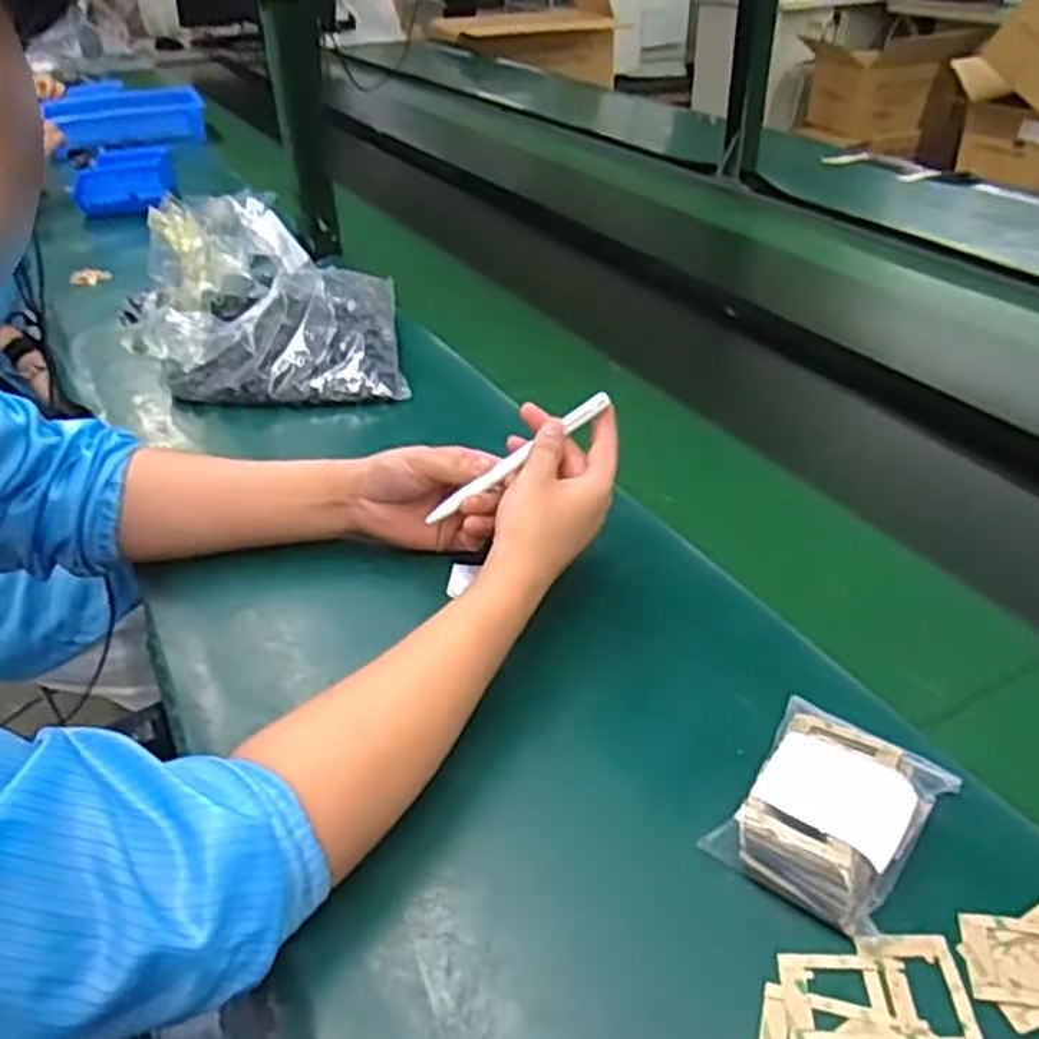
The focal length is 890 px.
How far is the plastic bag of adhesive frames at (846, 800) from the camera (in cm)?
43.9
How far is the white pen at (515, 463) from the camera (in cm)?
58.3
